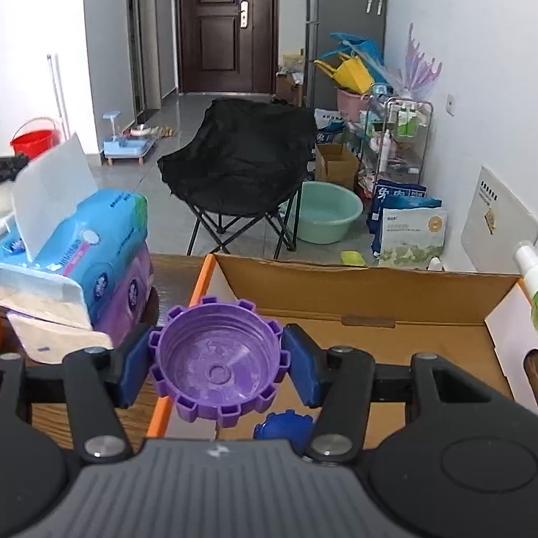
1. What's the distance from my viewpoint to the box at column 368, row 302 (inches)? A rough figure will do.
approx. 14 in
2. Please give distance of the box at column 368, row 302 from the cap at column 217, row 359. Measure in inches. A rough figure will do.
approx. 10 in
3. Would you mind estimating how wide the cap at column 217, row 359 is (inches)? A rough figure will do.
approx. 2 in
